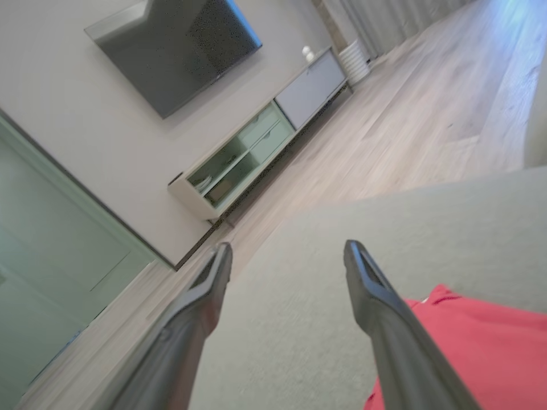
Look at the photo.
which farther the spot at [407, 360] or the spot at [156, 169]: the spot at [156, 169]
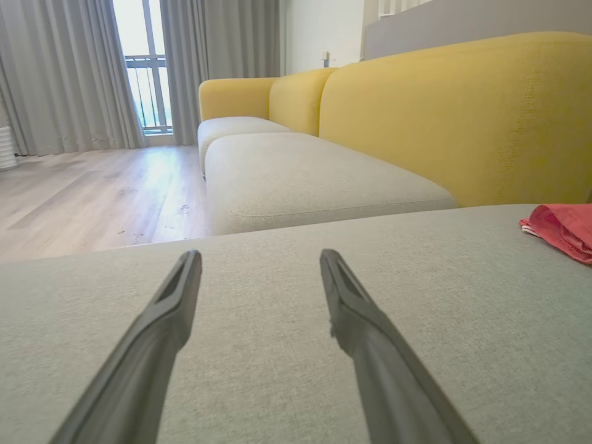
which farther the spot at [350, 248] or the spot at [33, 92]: the spot at [33, 92]
